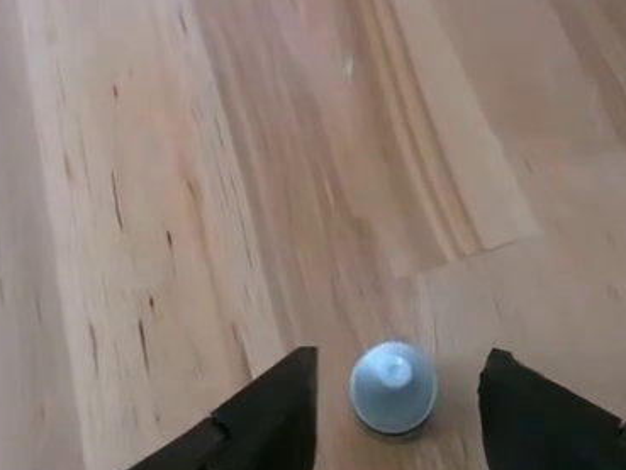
1. Tell the distance of the fingers tips to the small food coloring bottle at (392, 389). Roughly is fine. Say it as you would aloud.
thirteen millimetres
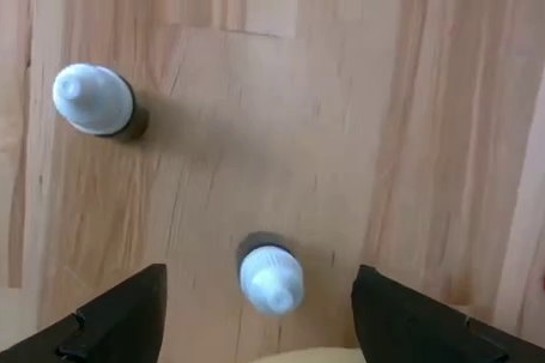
2. Tell the distance of the fingers tips to the white-capped bottle at (272, 278). Roughly is fine. Say it as you would aloud.
fourteen millimetres
